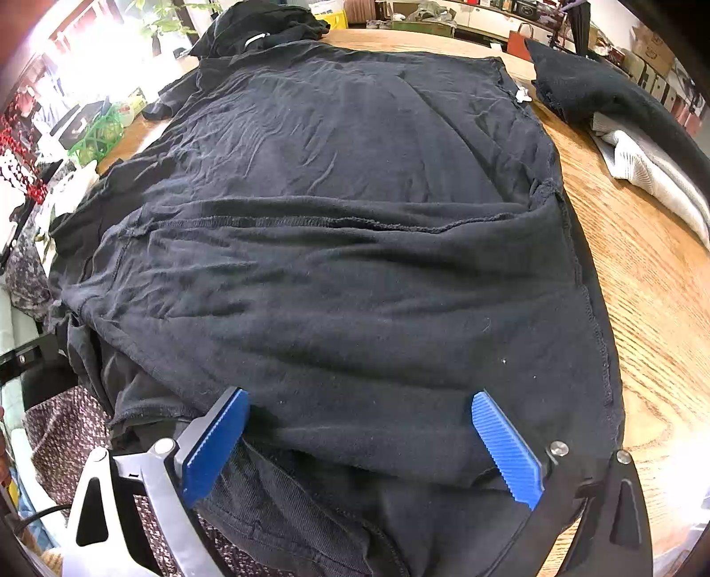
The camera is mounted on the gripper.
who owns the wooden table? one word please unknown
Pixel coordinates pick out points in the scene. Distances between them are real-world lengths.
Tell me how far it is between the spot at pixel (337,374) and the spot at pixel (201,472). Reply in plain English. Straight-line distance, the spot at pixel (337,374) to the spot at pixel (201,472): 6.9 cm.
distance from the spot at pixel (286,460) to the black shirt at pixel (346,248)? Answer in a sentence. The distance from the spot at pixel (286,460) to the black shirt at pixel (346,248) is 10.4 cm.
How much distance separates the camera from the spot at pixel (376,418)? Answer in a sentence. The spot at pixel (376,418) is at a depth of 10.7 cm.
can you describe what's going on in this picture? a dark, wrinkled piece of clothing is spread out over a light wooden table, with part of it hanging over the near edge. two gripper fingers with blue ridged pads reach in from the bottom. more fabric and assorted clutter sit around the edges, with a bright area at the upper left.
does the black shirt at pixel (346,248) exceed 30 cm in distance from the camera
(yes/no) No
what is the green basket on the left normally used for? it's normally used for holding and organizing small items.
